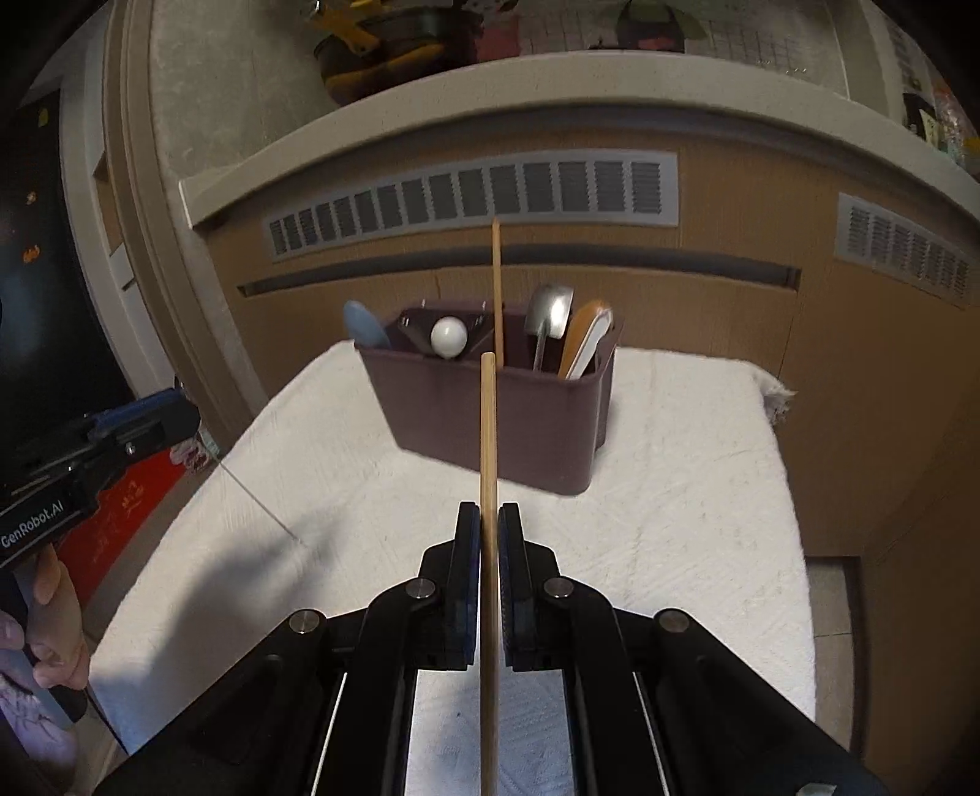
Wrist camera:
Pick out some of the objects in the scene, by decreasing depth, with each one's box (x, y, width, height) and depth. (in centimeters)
- metal spatula: [524, 284, 49, 86], 26.8 cm
- blue spoon: [343, 300, 48, 48], 25.4 cm
- wooden handled utensil: [558, 299, 54, 81], 24.2 cm
- white tablecloth: [92, 342, 723, 454], 24.1 cm
- white ball-shaped utensil: [430, 317, 37, 42], 21.8 cm

